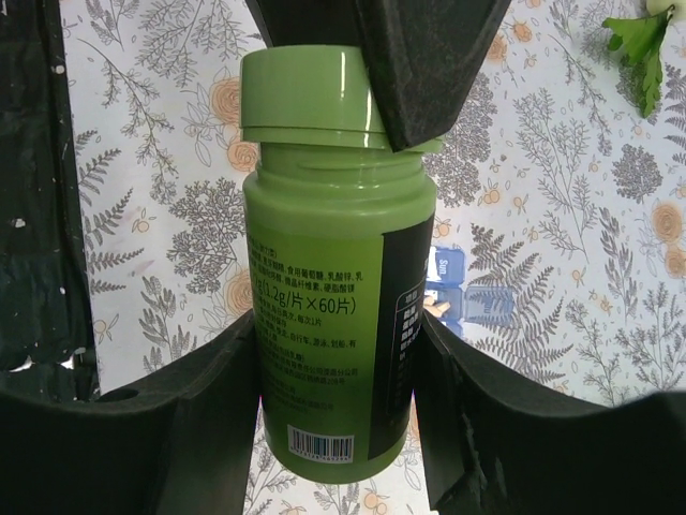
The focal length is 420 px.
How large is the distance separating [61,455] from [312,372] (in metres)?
0.07

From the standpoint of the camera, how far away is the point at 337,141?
8.3 centimetres

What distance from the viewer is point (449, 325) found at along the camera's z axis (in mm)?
328

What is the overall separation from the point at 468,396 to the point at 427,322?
0.04 meters

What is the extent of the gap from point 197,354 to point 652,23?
507mm

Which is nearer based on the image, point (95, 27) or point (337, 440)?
point (337, 440)

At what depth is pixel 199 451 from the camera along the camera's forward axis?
7.9 cm

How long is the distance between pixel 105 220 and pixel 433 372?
26.4 centimetres

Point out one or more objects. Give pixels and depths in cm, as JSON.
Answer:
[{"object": "cap", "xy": [306, 90], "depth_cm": 8.1}, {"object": "containers", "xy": [477, 295], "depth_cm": 35.4}]

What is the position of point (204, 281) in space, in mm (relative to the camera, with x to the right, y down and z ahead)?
(-99, 14, 300)

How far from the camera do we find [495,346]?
35.6 cm

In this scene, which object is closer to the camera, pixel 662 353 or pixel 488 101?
pixel 488 101

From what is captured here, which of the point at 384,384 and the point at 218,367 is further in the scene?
the point at 384,384

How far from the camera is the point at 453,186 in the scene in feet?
1.18

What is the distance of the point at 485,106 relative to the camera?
0.38 m

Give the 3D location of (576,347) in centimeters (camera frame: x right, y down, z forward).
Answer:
(21.0, 7.6, 37.7)

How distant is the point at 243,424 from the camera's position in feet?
0.37

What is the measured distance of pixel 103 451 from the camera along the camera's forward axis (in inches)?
2.03
